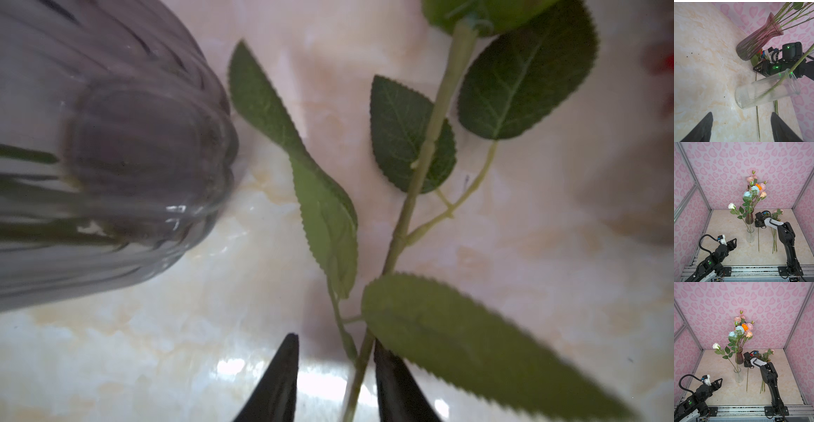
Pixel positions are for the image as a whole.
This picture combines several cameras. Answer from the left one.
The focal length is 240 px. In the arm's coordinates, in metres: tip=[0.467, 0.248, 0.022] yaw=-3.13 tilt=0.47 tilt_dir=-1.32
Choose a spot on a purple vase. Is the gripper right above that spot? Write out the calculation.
Purple vase: at (109, 164)
Spot straight below the gripper: (334, 335)
Offset right in the picture ~ -0.042 m
Offset up in the picture ~ 0.060 m
Picture right, in the arm's axes = (cos(yaw), sin(yaw)) = (cos(-3.13), sin(-3.13)) = (-1.000, -0.012)
Picture up, in the arm's axes = (-sin(yaw), cos(yaw)) = (0.012, -1.000)
Move = offset right * picture right + offset up * picture up = -0.042 * (-1.000, -0.012) + 0.060 * (0.012, -1.000) = (0.043, -0.059) m
Target = tip + move = (0.467, 0.248) + (0.043, -0.059) = (0.510, 0.189) m
Distance to move = sqrt(0.043**2 + (-0.059)**2) = 0.073 m
Lined up (within 0.02 m)? 0.073 >= 0.02, so no
